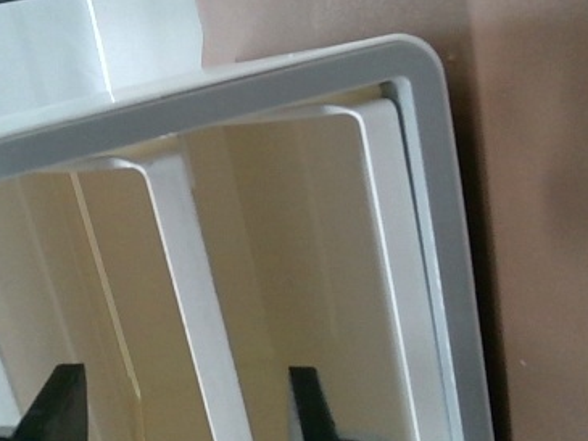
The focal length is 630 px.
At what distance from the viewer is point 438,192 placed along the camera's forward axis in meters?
0.199

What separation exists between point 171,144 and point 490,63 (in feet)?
0.304

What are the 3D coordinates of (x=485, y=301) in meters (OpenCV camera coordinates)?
(0.063, 0.027, 0.217)

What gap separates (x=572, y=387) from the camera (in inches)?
7.22

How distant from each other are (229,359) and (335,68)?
0.095 metres

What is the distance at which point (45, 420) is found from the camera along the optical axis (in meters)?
0.129

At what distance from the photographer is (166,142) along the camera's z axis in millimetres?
173

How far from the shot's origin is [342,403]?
252 millimetres

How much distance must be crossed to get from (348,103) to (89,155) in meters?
0.078

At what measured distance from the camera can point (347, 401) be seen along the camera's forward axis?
0.251m

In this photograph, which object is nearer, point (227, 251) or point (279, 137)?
point (279, 137)

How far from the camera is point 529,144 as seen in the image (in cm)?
17.3

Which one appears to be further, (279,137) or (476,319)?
(279,137)

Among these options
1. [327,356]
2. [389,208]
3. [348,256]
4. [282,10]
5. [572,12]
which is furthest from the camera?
[282,10]

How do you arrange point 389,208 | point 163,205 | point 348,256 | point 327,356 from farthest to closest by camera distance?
1. point 327,356
2. point 348,256
3. point 389,208
4. point 163,205

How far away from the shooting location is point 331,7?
0.280m

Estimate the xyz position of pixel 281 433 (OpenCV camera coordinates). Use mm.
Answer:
(-6, 83, 250)

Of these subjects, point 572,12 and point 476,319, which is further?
point 476,319

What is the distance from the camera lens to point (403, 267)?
0.677ft

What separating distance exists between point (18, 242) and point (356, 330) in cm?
13.4

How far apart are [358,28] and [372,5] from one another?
0.060 feet

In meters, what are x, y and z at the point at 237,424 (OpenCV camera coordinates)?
(-0.019, 0.065, 0.204)
